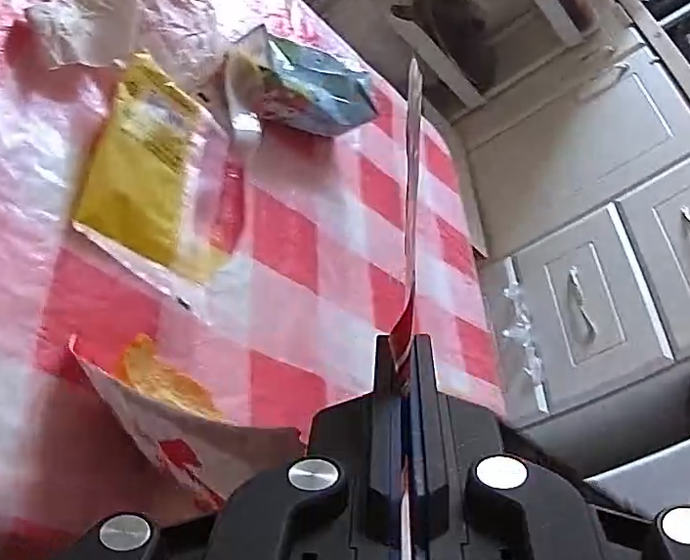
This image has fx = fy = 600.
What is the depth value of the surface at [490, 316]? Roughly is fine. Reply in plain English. Looking through the camera, the surface at [490, 316] is about 1087 mm away.
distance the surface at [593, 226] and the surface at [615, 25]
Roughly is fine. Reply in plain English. The straight-line distance between the surface at [593, 226] and the surface at [615, 25] is 518 mm.
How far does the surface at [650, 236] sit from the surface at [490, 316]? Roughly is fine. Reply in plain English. The actual distance between the surface at [490, 316] and the surface at [650, 236] is close to 326 mm.
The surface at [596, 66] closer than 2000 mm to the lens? Yes
